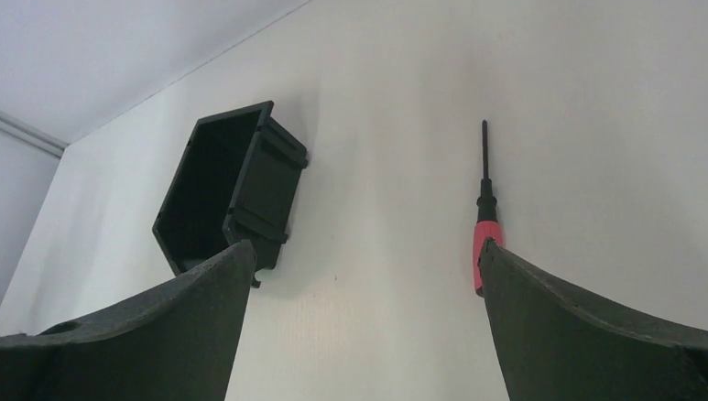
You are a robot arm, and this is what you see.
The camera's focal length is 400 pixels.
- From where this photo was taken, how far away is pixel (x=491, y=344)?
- 10.3 inches
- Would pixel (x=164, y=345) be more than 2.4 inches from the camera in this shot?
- yes
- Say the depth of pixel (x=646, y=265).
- 9.1 inches
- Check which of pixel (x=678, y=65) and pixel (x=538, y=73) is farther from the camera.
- pixel (x=538, y=73)
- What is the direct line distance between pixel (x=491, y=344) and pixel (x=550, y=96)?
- 7.9 inches
